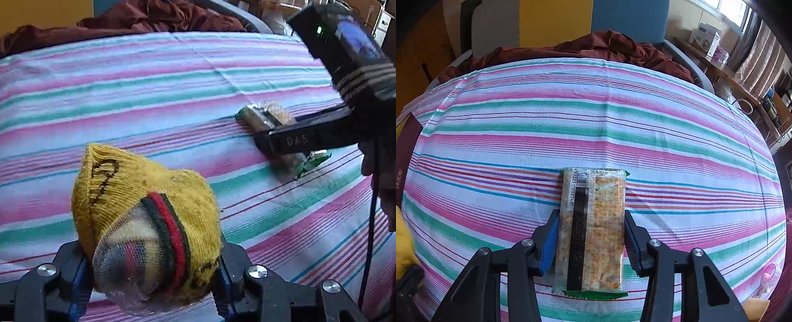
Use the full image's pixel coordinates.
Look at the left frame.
How far from the camera would you say pixel (172, 294) is?
~8.0 centimeters
What is the distance between pixel (199, 55) and the yellow sock at (144, 195), measured point to point?
~36.0 centimeters
What's the depth of the striped bed sheet at (111, 95) in this frame?
~27.8 centimeters
